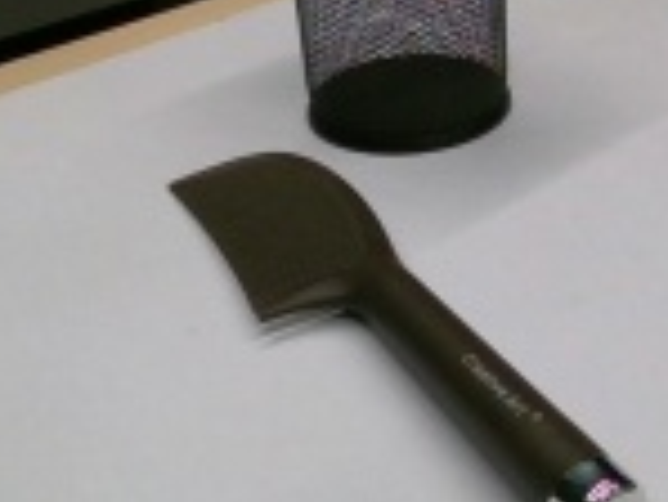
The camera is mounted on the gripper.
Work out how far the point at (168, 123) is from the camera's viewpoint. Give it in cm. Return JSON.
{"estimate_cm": 41.3}
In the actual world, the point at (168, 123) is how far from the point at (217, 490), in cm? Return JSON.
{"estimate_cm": 21.8}
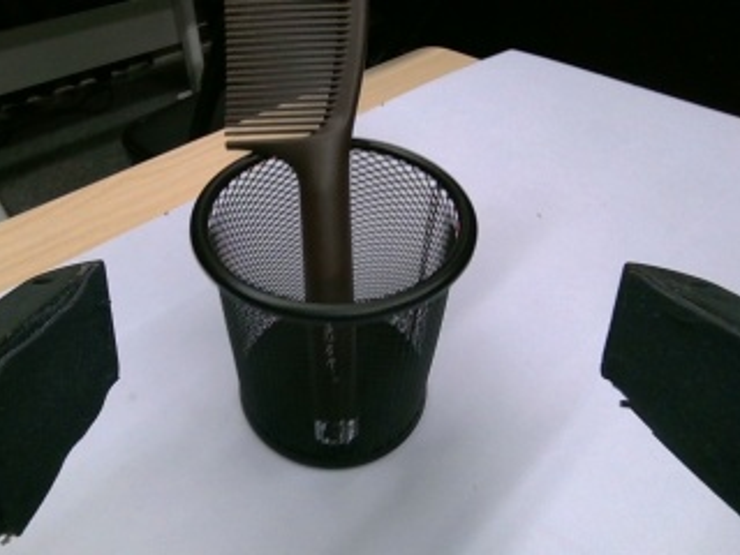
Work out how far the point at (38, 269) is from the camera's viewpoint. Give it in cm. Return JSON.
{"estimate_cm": 28.8}
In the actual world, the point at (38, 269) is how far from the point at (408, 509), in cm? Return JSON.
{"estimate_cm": 25.6}
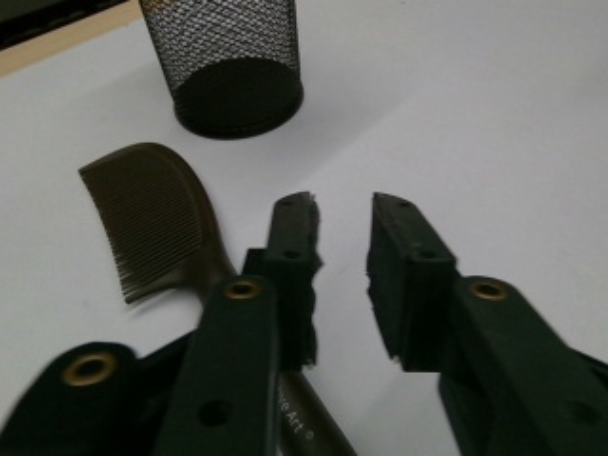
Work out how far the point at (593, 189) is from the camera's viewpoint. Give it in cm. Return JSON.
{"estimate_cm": 20.1}
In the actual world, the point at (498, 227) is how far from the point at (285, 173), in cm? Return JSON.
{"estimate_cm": 10.9}
